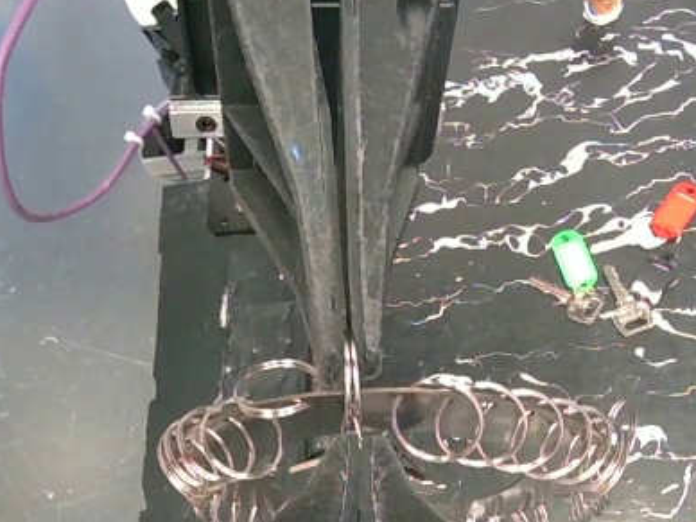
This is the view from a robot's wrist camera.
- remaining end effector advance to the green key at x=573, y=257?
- The green key at x=573, y=257 is 29.3 cm ahead.
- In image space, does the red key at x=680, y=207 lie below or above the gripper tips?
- The red key at x=680, y=207 appears above the gripper tips in the photo.
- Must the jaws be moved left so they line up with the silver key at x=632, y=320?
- No.
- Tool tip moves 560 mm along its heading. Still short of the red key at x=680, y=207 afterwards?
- No.
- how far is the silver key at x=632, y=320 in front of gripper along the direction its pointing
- Approx. 24.5 cm.
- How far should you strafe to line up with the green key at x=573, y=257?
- Maybe 14.4 cm right.
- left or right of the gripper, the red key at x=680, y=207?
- Confirmed: right.
